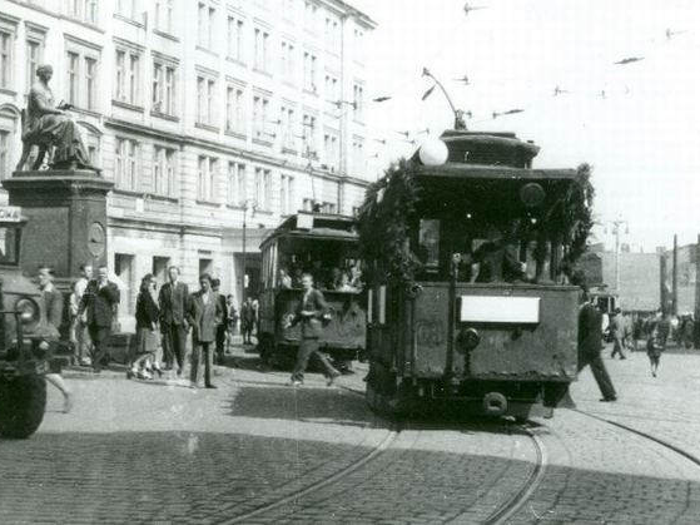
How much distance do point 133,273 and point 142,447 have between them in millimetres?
30874

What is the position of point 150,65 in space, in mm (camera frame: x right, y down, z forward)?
(-6118, -6042, 38968)

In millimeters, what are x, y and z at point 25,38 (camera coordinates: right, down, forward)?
(-9408, -6503, 36707)

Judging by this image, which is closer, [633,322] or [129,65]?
[129,65]

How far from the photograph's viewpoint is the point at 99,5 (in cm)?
3520

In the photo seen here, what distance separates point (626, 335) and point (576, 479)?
46.5 metres

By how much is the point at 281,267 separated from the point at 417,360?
41.0 feet

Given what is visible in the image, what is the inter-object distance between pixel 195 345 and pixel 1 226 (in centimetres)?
624

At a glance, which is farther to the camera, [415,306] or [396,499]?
[415,306]

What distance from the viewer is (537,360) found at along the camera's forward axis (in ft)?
44.9

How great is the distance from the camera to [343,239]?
25347mm

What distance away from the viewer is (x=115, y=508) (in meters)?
8.41

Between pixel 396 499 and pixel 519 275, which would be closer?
pixel 396 499

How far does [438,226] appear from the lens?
1443 centimetres

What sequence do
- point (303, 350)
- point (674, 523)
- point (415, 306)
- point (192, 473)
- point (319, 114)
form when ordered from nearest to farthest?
point (674, 523)
point (192, 473)
point (415, 306)
point (303, 350)
point (319, 114)

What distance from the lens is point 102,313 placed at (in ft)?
66.9

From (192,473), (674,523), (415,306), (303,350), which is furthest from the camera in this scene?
(303,350)

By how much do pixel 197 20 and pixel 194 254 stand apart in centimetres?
1030

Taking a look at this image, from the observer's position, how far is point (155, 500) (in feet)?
28.7

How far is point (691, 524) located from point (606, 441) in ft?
16.5

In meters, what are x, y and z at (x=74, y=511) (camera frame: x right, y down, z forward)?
(-1.79, 1.62, 8.24)

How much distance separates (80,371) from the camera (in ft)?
69.8

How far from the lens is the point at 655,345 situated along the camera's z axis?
28.8m
